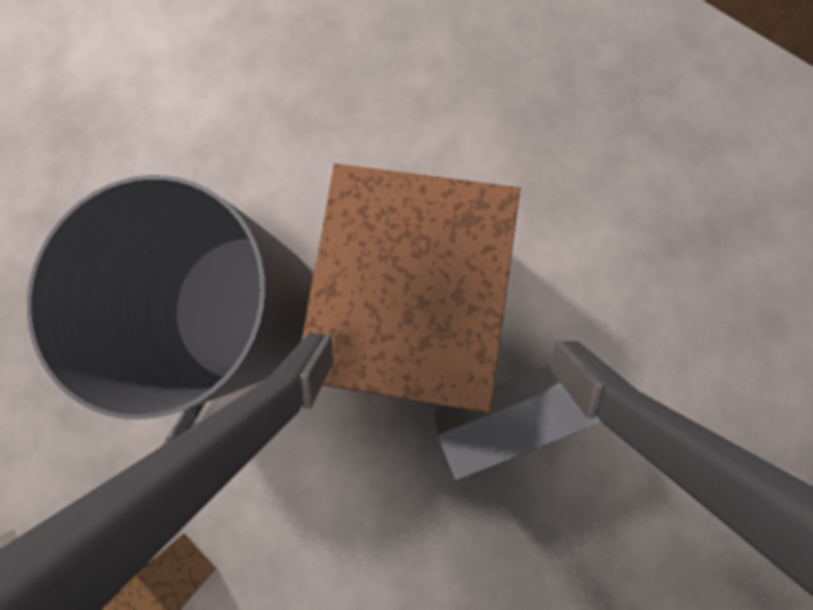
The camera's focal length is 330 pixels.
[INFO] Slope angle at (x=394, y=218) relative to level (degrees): 0
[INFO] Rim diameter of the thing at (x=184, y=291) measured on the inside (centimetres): 10
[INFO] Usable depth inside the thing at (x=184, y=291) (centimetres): 8
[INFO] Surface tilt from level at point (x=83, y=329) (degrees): 89
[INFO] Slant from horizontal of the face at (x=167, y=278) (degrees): 87
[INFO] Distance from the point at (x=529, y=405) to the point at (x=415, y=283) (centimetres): 8
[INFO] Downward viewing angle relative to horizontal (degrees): 84
